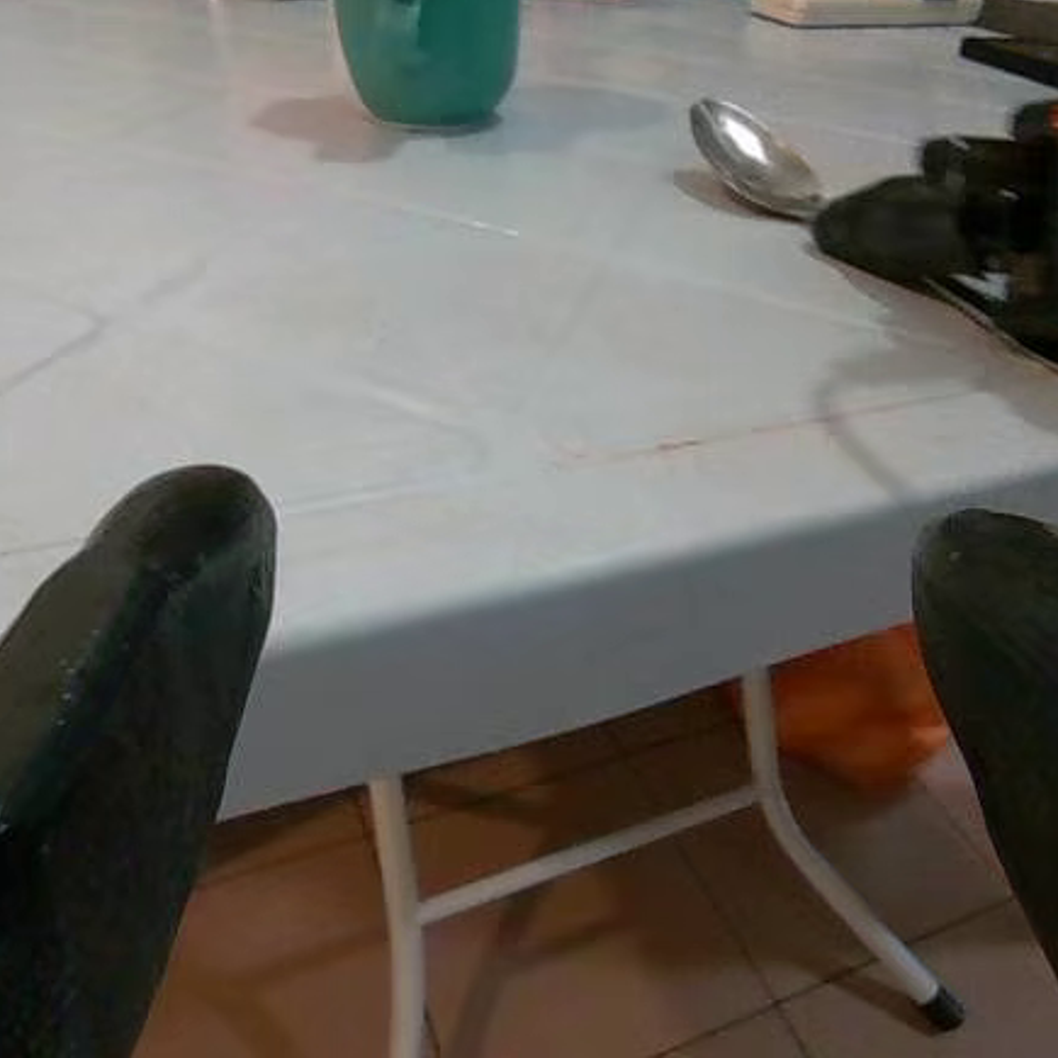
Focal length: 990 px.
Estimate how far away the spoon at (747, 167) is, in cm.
36.8
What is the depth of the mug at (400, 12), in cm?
38.5
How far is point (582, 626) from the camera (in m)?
0.179
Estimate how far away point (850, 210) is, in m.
0.299
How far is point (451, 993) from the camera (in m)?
0.832
